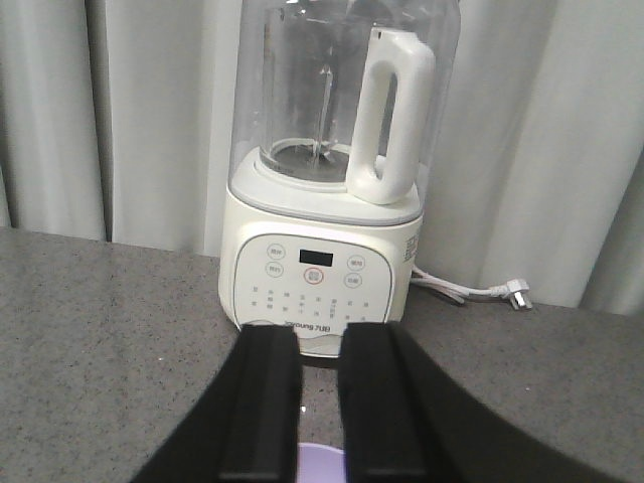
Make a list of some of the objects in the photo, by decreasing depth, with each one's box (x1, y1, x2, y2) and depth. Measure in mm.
- white power plug: [411, 266, 532, 310]; 640 mm
- white curtain: [0, 0, 644, 313]; 591 mm

